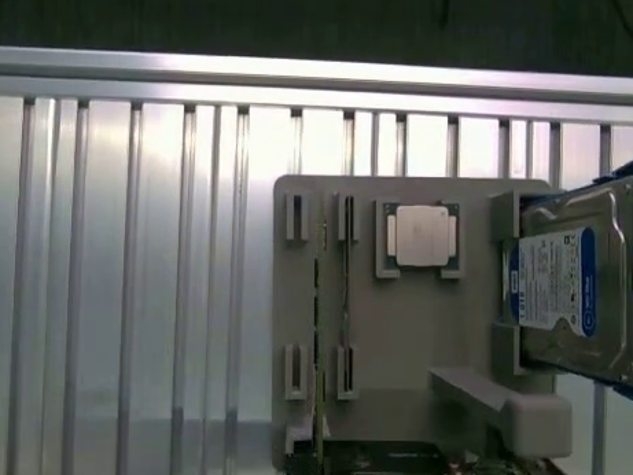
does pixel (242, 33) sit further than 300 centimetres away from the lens no
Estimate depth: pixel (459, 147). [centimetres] 42.1 centimetres
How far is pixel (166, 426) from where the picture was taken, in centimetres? 38.3 centimetres
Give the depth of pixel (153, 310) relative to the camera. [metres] 0.390 metres
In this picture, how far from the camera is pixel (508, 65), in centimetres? 133.3 centimetres
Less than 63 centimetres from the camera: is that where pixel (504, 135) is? yes
